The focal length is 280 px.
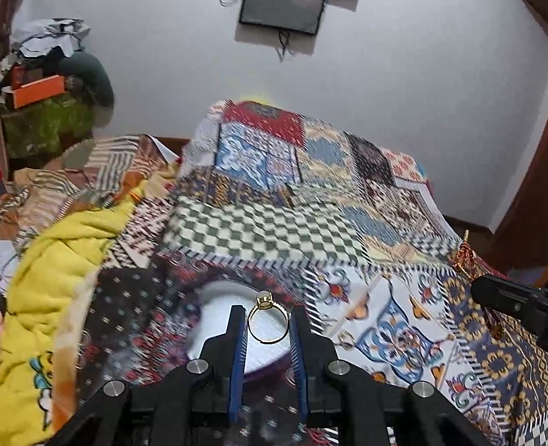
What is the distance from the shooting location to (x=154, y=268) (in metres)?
0.278

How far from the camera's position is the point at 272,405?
18.4 cm

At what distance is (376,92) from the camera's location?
1384 mm

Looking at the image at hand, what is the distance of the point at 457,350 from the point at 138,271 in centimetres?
38.9

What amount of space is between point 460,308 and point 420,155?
157.5cm

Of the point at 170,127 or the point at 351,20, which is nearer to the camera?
the point at 351,20

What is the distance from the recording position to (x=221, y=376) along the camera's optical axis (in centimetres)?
7.2

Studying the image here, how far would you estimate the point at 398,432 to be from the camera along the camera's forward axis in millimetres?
58

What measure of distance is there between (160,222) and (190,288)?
135 millimetres

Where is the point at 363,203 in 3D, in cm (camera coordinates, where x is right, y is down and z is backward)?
(18.6, -4.3, -55.4)

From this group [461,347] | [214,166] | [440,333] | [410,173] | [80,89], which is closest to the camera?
[461,347]

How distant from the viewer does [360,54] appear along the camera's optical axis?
125.7cm

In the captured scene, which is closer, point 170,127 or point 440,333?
point 440,333

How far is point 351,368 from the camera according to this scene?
0.073 m

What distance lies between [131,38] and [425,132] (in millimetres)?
1838

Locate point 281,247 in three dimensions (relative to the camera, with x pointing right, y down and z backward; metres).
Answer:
(0.009, 0.030, -0.332)

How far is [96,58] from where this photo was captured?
3.589 feet

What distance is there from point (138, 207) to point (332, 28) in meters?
1.390

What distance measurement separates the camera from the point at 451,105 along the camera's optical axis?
4.522ft

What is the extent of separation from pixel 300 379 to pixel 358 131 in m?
1.652

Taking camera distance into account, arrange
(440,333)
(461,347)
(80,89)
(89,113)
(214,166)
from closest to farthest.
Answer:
(461,347) → (440,333) → (214,166) → (80,89) → (89,113)

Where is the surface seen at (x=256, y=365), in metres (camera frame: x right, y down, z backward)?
(-0.013, 0.107, -0.190)

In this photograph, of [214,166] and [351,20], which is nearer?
[214,166]
